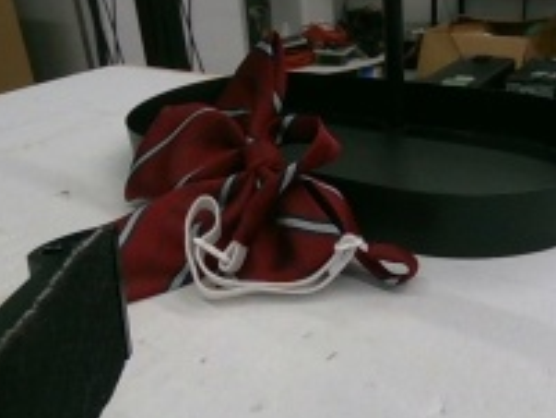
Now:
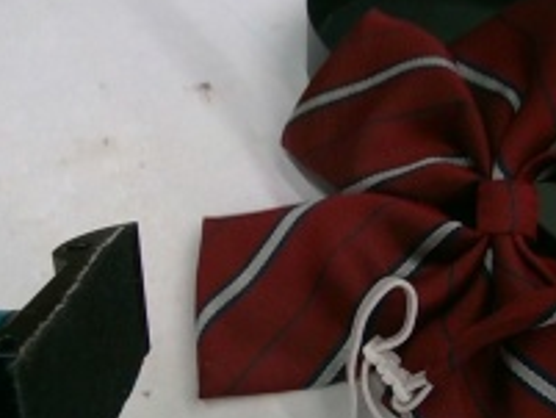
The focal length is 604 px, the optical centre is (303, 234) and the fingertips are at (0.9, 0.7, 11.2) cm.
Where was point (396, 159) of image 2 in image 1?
[194, 164]
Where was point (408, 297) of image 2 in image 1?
[212, 208]
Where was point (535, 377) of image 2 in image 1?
[296, 221]
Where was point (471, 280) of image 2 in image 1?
[251, 195]
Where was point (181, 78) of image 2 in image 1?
[45, 193]
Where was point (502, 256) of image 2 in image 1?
[261, 174]
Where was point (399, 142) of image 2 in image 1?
[194, 156]
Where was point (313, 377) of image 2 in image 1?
[170, 281]
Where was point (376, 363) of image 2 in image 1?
[202, 245]
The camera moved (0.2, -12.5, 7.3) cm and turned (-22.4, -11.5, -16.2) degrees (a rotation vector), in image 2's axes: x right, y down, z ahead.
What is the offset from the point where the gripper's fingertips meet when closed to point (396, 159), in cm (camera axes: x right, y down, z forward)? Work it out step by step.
Match in image 1: (194, 164)
Lens distortion: small
Corrected for the turn = (194, 164) rotated by (22.4, 11.5, 16.2) degrees = (373, -110)
Disparity in y = -110 - 159 = -269 px
Pixels from centre = -110 - 234 = -344 px
Depth = (focal length · move down - pixels from centre · move ahead) / disparity = (604 · (-12.5) - (-344) · 7.3) / (-269) = (-7550 - (-2511.2)) / (-269) = -5038.8 / (-269) = 18.7 cm
Right of the camera = (x - centre x) · depth / focal length = (396 - 303) · 18.7 / 604 = 2.9 cm
Down from the camera = (y - centre y) · depth / focal length = (159 - 234) · 18.7 / 604 = -2.3 cm
From the fingertips = (right, down, depth) - fingertips = (2.9, -2.3, 18.7) - (0.9, 0.7, 11.2) = (2.0, -3.0, 7.5) cm
Between the fingers? no
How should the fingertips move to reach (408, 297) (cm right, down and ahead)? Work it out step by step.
Match in image 1: (212, 208)
Lens distortion: small
Corrected for the turn = (212, 208) rotated by (22.4, 11.5, 16.2) degrees = (379, -52)
Disparity in y = -52 - 297 = -349 px
Pixels from centre = -52 - 234 = -286 px
Depth = (focal length · move down - pixels from centre · move ahead) / disparity = (604 · (-12.5) - (-286) · 7.3) / (-349) = (-7550 - (-2087.8)) / (-349) = -5462.2 / (-349) = 15.7 cm
Right of the camera = (x - centre x) · depth / focal length = (408 - 303) · 15.7 / 604 = 2.7 cm
Down from the camera = (y - centre y) · depth / focal length = (297 - 234) · 15.7 / 604 = 1.6 cm
From the fingertips = (right, down, depth) - fingertips = (2.7, 1.6, 15.7) - (0.9, 0.7, 11.2) = (1.8, 0.9, 4.5) cm
Between the fingers? no
